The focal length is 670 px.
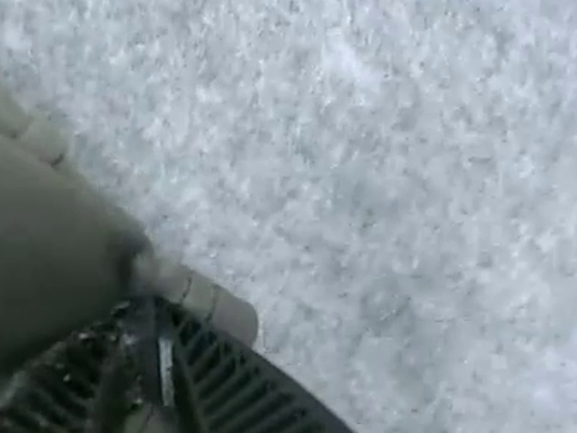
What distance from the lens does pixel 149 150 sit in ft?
0.41

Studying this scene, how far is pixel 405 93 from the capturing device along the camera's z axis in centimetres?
15.2

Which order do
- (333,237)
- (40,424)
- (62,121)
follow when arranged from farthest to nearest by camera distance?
(333,237)
(62,121)
(40,424)

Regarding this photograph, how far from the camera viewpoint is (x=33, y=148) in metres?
0.11

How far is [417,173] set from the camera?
0.500ft

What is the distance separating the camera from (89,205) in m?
0.12

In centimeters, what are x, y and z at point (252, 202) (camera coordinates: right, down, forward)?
(-0.7, -0.3, 13.4)

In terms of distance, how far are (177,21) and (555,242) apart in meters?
0.10

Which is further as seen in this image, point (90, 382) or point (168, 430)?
point (168, 430)

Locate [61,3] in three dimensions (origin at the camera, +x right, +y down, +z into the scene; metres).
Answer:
(-0.042, -0.039, 0.120)

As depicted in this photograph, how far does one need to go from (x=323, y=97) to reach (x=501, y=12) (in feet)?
0.17

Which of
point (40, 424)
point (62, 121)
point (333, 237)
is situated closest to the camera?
point (40, 424)

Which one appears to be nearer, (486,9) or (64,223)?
(64,223)

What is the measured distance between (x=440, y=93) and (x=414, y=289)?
45mm

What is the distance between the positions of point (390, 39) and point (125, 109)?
62 mm

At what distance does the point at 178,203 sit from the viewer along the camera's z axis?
12.8 cm

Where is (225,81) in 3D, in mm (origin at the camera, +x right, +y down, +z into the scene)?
(-12, -27, 134)

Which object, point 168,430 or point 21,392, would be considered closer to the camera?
point 21,392

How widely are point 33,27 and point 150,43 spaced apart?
22mm

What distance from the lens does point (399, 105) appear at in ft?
0.50

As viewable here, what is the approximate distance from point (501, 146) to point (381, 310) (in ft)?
0.16

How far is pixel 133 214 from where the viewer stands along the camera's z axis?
12.3 cm

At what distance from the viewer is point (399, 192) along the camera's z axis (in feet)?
0.49
